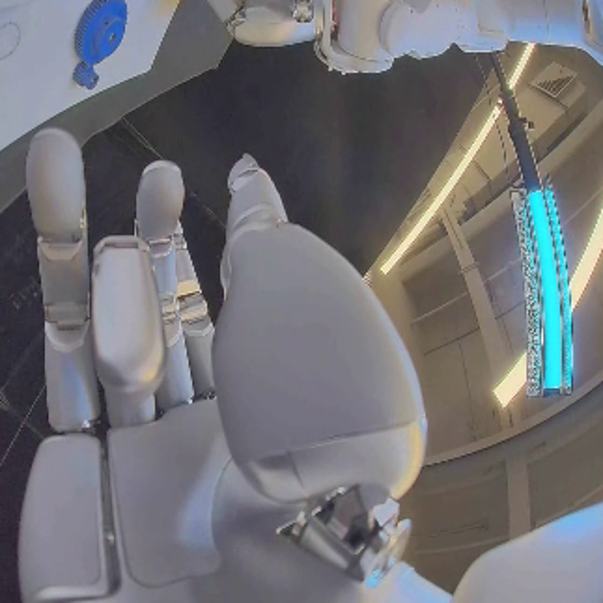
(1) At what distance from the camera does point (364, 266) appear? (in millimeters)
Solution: 1385 mm
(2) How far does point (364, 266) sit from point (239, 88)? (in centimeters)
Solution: 95.8 cm
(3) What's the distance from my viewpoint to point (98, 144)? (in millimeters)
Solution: 534 mm
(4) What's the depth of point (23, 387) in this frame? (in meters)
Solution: 0.370 m
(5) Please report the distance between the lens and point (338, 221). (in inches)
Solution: 47.5 in
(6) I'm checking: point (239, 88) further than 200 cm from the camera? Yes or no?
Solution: No
